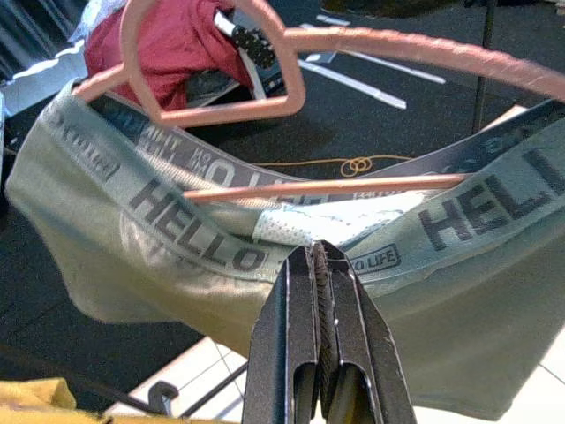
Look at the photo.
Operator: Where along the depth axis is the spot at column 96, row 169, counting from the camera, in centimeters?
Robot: around 16.5 centimeters
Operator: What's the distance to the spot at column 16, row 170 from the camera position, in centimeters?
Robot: around 17.4 centimeters
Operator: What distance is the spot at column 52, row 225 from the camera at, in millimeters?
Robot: around 185 millimeters
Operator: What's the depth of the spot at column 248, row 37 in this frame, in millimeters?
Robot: around 1093 millimeters
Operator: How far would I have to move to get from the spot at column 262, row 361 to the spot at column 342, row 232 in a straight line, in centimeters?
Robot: around 8.0 centimeters
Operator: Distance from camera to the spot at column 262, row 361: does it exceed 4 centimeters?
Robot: yes
